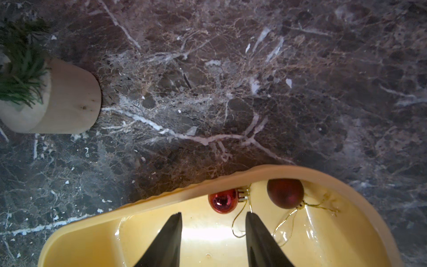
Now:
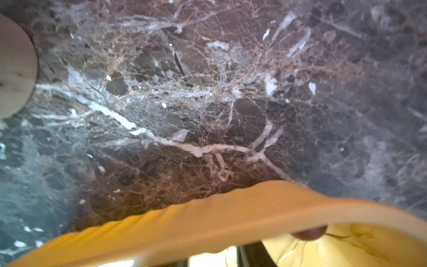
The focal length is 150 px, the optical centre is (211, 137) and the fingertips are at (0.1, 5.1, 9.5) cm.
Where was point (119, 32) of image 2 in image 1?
[147, 66]
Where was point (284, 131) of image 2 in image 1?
[269, 119]
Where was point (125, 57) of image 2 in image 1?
[152, 82]
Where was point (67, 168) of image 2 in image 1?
[122, 160]
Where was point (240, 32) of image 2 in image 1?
[228, 50]
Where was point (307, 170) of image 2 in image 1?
[290, 149]
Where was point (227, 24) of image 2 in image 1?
[218, 46]
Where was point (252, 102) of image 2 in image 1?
[241, 100]
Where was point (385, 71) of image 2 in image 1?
[353, 59]
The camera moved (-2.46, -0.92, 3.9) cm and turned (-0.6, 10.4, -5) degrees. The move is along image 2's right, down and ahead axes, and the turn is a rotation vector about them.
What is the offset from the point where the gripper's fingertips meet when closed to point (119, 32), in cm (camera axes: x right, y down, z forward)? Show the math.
Same point in image 1: (147, 66)
Lens distortion: small
With the camera's turn undone = (147, 66) rotated by (0.6, -10.4, 5) degrees = (119, 50)
Disparity in y = 50 − 32 = 18 px
Pixels from centre = 50 − 137 = -87 px
Depth = (focal length × move down − pixels from centre × move ahead) ÷ disparity = (150 × (-0.92) − (-87) × 3.9) ÷ 18 = (-138 − (-339.3)) ÷ 18 = 201.3 ÷ 18 = 11.2 cm
Right of the camera ≈ -6.9 cm
Down from the camera ≈ -7.3 cm
From the fingertips = (right, down, depth) − fingertips = (-6.9, -7.3, 11.2) − (0.1, 5.1, 9.5) = (-7.0, -12.4, 1.7) cm
Between the fingers? no
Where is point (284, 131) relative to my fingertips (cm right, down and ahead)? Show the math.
Same point in image 1: (269, 119)
Lens distortion: small
With the camera's turn undone = (269, 119) rotated by (0.6, -10.4, 5) degrees = (241, 122)
Disparity in x = 241 − 284 = -43 px
Pixels from centre = 241 − 211 = 30 px
Depth = (focal length × move right − pixels from centre × move ahead) ÷ disparity = (150 × (-2.46) − 30 × 3.9) ÷ (-43) = (-369 − 117) ÷ (-43) = -486 ÷ (-43) = 11.3 cm
Right of the camera = (x − centre x) × depth ÷ focal length = (284 − 211) × 11.3 ÷ 150 = 5.5 cm
Down from the camera = (y − centre y) × depth ÷ focal length = (131 − 137) × 11.3 ÷ 150 = -0.5 cm
From the fingertips = (right, down, depth) − fingertips = (5.5, -0.5, 11.3) − (0.1, 5.1, 9.5) = (5.4, -5.6, 1.8) cm
Between the fingers? no
